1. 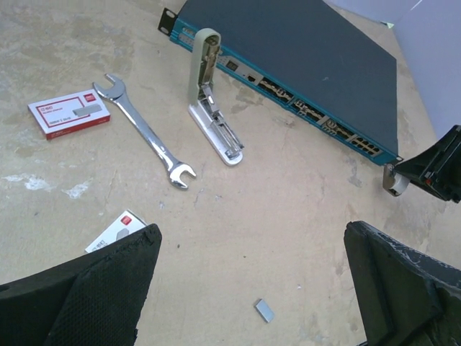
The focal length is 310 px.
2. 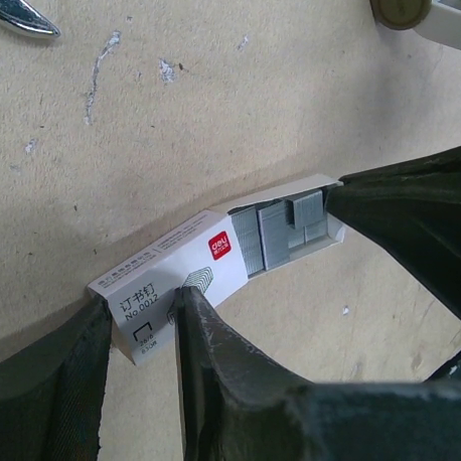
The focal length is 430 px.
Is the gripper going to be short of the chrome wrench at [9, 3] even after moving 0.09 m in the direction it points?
No
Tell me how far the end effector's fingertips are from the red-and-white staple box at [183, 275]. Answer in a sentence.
That's about 0.014 m.
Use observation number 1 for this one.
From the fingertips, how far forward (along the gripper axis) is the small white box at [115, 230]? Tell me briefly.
Estimated 0.090 m.
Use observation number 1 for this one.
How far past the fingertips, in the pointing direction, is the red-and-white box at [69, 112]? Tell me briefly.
Approx. 0.195 m.
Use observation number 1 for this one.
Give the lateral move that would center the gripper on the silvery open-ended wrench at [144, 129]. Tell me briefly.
About 0.153 m to the left, I think.
